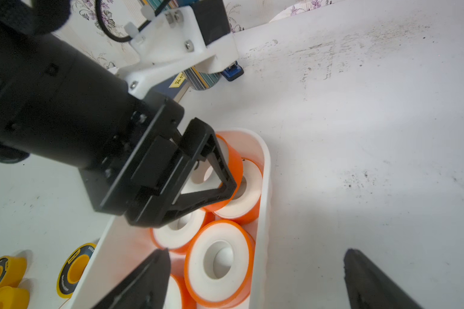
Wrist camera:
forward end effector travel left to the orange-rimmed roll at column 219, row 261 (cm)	7
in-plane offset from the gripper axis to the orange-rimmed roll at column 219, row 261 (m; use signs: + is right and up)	(-0.04, -0.11)
